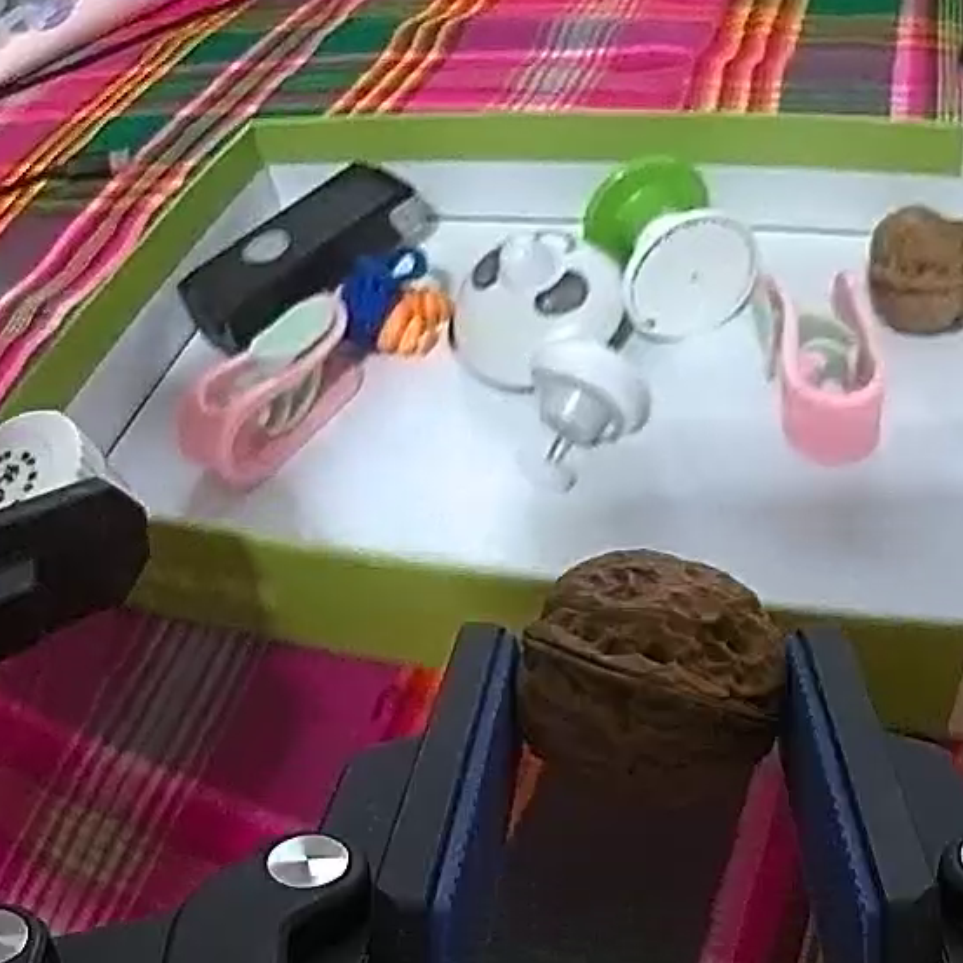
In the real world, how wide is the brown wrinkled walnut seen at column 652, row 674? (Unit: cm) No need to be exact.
3 centimetres
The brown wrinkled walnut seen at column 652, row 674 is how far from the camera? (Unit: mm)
108 millimetres or so.
